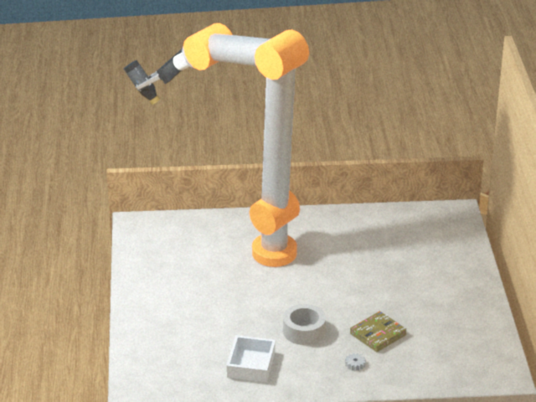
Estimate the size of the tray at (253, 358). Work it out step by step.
True size ≈ 11.4 cm
Edges: (229, 356), (272, 361)
Size in the image = √((272 - 229)² + (361 - 356)²) = 43 px
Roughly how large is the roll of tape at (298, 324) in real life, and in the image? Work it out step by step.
True size ≈ 10.8 cm
Edges: (283, 324), (325, 324)
Size in the image = 325 - 283 = 42 px
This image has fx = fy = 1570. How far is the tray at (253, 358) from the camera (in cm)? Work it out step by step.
Distance = focal length · true size / size in the image = 1570 · 11.4 / 43 = 416.2 cm
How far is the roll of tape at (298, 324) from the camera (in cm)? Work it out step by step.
Distance = focal length · true size / size in the image = 1570 · 10.8 / 42 = 403.7 cm
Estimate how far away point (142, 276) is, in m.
4.29
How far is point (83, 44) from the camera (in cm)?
672.0
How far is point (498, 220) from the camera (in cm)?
449.3
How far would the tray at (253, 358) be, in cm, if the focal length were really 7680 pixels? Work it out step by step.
Distance = focal length · true size / size in the image = 7680 · 11.4 / 43 = 2036.1 cm
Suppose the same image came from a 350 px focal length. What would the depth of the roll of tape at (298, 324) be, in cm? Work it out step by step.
Distance = focal length · true size / size in the image = 350 · 10.8 / 42 = 90.0 cm
